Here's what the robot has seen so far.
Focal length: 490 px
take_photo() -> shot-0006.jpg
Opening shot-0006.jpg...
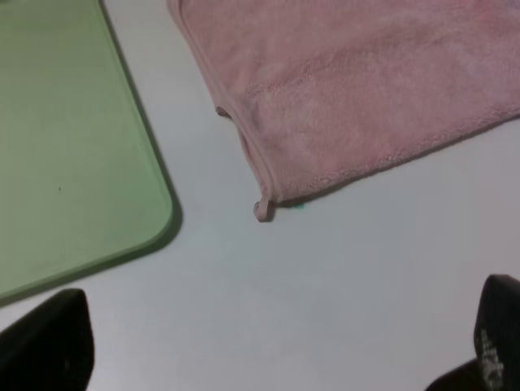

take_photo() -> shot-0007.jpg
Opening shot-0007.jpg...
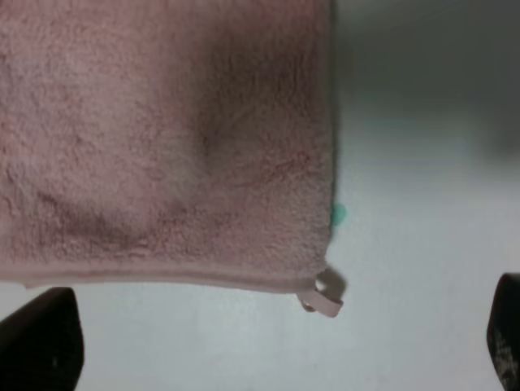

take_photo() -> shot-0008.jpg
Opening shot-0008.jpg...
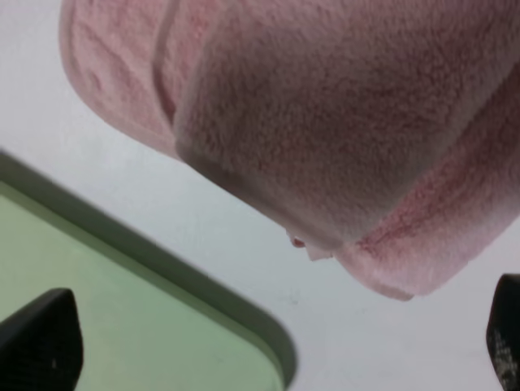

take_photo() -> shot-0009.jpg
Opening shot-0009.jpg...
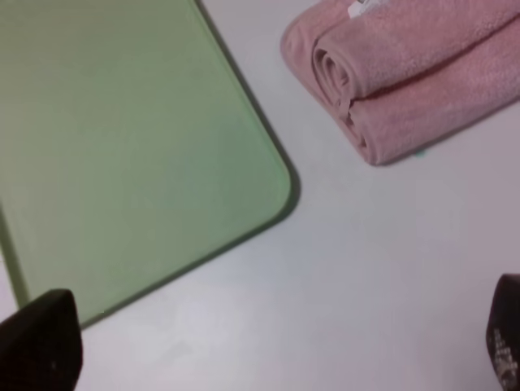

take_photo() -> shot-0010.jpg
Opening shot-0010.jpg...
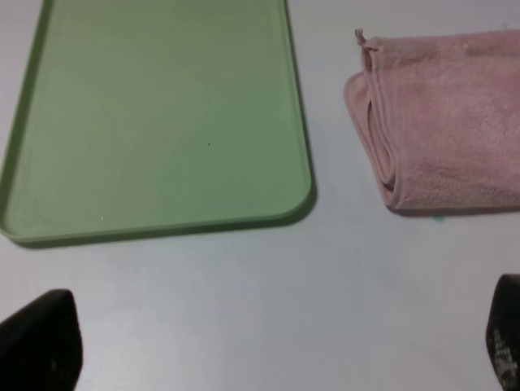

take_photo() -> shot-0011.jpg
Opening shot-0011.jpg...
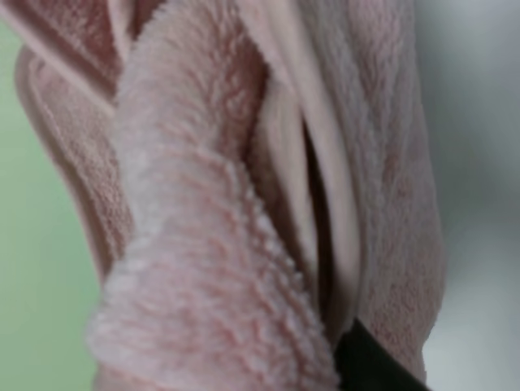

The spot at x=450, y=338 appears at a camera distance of 296 mm.
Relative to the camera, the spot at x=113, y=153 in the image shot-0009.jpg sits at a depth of 463 mm.
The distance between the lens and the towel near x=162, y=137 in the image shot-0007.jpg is 188 mm.
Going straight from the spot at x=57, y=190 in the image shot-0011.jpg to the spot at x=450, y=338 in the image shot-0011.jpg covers 238 mm.
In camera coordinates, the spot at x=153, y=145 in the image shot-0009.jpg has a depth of 456 mm.
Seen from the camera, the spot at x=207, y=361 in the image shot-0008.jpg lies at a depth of 233 mm.
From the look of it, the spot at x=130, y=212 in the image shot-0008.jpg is 208 mm from the camera.
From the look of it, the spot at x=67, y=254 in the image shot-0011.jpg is 270 mm from the camera.
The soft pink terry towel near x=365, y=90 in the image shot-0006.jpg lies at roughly 469 mm from the camera.
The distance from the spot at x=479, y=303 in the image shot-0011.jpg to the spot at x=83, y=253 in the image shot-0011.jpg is 226 mm.
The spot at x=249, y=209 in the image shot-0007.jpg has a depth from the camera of 182 mm.
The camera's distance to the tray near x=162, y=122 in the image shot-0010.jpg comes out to 464 mm.
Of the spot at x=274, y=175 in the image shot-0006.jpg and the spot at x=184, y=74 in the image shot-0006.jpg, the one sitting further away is the spot at x=184, y=74 in the image shot-0006.jpg.
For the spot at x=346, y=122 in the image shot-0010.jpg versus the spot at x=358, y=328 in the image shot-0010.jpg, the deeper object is the spot at x=346, y=122 in the image shot-0010.jpg.
